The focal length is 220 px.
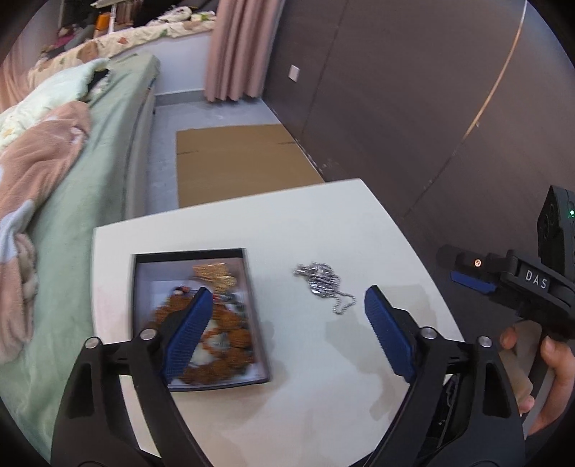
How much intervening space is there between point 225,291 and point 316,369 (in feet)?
0.411

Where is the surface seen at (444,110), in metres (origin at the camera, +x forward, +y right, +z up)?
(0.463, 0.466, 0.357)

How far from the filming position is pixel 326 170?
106.5 cm

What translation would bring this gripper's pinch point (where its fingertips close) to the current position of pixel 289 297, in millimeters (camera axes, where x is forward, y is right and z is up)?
(108, 2, -40)

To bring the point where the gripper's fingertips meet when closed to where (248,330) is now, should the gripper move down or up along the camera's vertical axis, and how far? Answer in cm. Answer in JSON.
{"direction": "down", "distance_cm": 5.6}

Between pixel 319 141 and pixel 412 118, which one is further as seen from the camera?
pixel 319 141

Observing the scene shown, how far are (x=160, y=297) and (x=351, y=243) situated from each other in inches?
9.91

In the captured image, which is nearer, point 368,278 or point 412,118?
point 368,278

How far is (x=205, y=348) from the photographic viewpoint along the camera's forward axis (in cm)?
16.4

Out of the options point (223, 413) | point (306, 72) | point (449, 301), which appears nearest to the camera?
point (223, 413)

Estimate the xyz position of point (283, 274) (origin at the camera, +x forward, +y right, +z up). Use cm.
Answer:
(25.3, -0.6, -5.1)

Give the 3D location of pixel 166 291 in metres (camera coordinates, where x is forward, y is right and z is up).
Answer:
(0.204, -0.128, -0.065)

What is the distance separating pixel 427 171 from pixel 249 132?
1.015 meters

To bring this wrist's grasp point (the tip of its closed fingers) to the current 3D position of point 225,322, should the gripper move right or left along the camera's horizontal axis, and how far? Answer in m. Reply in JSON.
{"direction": "left", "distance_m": 0.055}

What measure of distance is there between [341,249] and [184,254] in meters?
0.199

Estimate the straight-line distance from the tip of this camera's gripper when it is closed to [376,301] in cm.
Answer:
5.4

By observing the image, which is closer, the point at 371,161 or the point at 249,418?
the point at 249,418

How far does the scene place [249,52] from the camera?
1.124 meters

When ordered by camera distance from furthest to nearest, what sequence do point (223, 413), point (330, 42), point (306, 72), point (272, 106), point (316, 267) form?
point (272, 106), point (306, 72), point (330, 42), point (316, 267), point (223, 413)

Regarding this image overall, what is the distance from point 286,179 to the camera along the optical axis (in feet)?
3.404

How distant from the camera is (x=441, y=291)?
0.593 meters

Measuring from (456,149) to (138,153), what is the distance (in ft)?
3.283

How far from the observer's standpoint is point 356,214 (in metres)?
0.337

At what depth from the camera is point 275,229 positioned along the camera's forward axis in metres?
0.288

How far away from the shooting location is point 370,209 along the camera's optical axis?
35.1 centimetres

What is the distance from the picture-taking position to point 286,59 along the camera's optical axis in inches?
43.97

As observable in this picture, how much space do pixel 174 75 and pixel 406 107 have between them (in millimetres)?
1479
